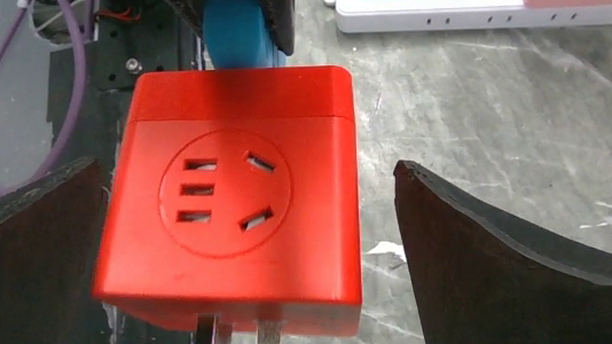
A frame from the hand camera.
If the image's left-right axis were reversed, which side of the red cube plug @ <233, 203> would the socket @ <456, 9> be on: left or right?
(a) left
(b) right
(a) left
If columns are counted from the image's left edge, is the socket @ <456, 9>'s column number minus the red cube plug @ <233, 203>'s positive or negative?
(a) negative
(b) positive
(b) positive
